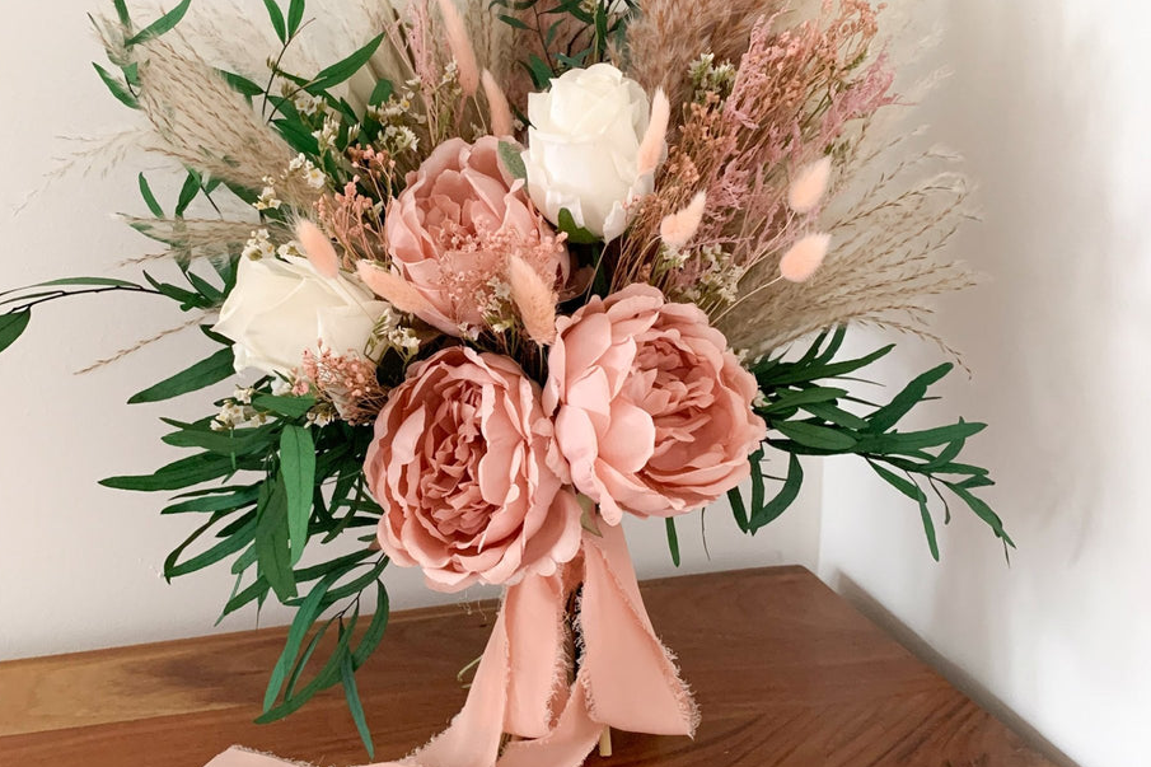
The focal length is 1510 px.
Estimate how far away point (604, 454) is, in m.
0.649
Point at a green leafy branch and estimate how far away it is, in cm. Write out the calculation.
Pixel: (276, 531)
Edges: (200, 363), (372, 756)
Size in the image = √((372 - 200)² + (756 - 363)²) = 429 px
True size ≈ 20.7 cm
Depth = focal length × true size / size in the image = 1510 × 20.7 / 429 = 72.9 cm
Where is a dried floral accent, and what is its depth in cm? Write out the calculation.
Pixel: (757, 158)
Edges: (665, 293), (864, 0)
Size in the image = √((864 - 665)² + (293 - 0)²) = 354 px
True size ≈ 16.0 cm
Depth = focal length × true size / size in the image = 1510 × 16.0 / 354 = 68.2 cm
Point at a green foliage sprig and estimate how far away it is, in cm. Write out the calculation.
Pixel: (861, 435)
Edges: (759, 407), (991, 481)
Size in the image = √((991 - 759)² + (481 - 407)²) = 244 px
True size ≈ 12.0 cm
Depth = focal length × true size / size in the image = 1510 × 12.0 / 244 = 74.3 cm
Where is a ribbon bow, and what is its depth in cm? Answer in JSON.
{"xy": [452, 756], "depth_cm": 76.0}
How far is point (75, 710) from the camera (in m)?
0.828
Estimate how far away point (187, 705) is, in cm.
83.4
